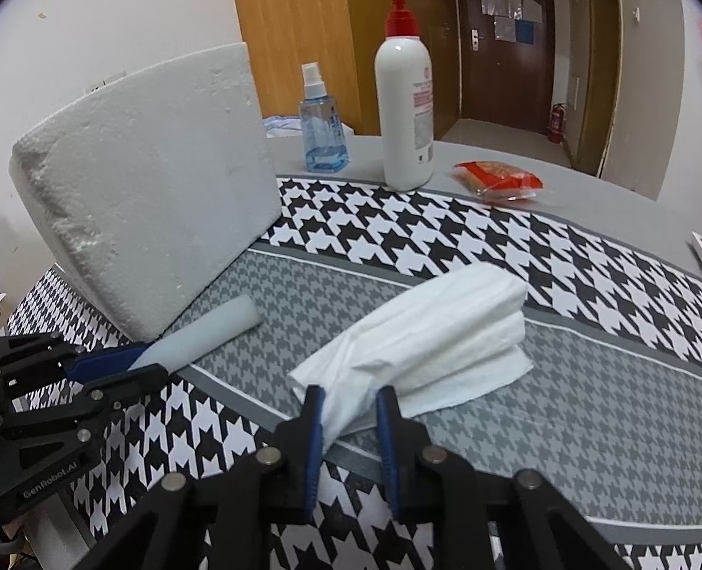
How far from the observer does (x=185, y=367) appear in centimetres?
16.7

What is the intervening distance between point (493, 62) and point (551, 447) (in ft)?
12.329

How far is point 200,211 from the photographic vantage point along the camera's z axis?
0.193 metres

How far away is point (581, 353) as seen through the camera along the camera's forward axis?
141 millimetres

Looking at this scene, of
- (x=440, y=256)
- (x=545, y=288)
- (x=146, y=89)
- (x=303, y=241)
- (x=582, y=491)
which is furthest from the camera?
(x=303, y=241)

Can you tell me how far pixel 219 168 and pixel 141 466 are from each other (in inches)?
7.60

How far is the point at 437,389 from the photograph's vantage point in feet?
0.445

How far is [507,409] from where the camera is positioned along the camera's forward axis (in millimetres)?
127

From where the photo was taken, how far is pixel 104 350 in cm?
14.4

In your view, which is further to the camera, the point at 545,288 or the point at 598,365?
the point at 545,288

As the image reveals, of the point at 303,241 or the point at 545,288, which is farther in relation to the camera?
the point at 303,241

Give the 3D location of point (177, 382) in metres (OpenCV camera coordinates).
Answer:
(-0.102, 0.055, 0.159)

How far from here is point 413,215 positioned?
0.254 metres

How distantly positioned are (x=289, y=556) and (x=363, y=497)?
4.2 cm

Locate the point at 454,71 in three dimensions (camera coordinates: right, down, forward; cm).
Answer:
(106.5, -224.8, 261.7)

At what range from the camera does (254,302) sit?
200mm

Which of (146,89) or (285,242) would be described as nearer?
(146,89)

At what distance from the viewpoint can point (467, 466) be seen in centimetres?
6.9

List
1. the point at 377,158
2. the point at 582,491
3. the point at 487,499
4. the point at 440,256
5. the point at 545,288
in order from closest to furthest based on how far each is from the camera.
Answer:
1. the point at 487,499
2. the point at 582,491
3. the point at 545,288
4. the point at 440,256
5. the point at 377,158

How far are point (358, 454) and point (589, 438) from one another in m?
0.114

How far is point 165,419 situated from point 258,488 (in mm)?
115

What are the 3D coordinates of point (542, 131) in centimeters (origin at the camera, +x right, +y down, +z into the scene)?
(212.3, -176.7, 276.8)
